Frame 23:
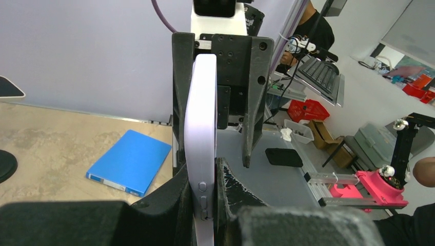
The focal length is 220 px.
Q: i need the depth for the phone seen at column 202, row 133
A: 0.3 ft
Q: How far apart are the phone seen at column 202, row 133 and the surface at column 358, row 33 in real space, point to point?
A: 10.4 ft
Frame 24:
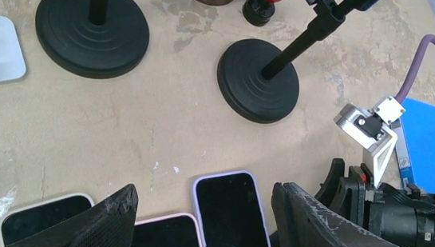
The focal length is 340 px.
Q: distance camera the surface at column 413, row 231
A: 0.9 ft
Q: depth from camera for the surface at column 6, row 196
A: 1.0 ft
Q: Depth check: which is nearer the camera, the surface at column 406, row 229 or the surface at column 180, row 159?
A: the surface at column 406, row 229
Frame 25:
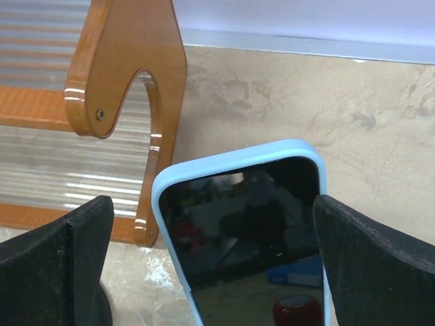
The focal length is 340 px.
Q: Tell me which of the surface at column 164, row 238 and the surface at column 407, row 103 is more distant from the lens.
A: the surface at column 407, row 103
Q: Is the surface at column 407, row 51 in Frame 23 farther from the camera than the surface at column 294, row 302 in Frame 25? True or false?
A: true
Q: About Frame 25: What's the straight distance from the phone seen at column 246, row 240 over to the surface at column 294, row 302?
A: 0.2 ft
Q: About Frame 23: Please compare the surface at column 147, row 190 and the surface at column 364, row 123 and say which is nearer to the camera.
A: the surface at column 147, row 190
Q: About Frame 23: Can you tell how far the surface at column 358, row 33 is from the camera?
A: 8.5 ft
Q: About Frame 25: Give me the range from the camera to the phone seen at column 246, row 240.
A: 0.5 ft
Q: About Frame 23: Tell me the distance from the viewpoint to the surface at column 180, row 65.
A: 0.7 ft
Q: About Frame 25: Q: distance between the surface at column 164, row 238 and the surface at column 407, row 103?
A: 0.9 ft
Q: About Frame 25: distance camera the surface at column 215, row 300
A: 0.6 ft
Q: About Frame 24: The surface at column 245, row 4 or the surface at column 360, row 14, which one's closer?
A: the surface at column 245, row 4
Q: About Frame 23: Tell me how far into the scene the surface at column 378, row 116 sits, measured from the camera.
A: 7.5 ft
